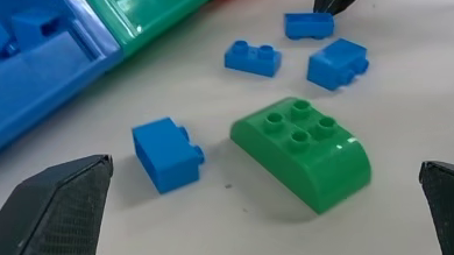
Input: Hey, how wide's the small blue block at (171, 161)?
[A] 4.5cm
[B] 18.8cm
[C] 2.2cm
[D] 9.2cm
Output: [C] 2.2cm
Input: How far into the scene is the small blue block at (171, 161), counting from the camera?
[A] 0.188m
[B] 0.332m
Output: [A] 0.188m
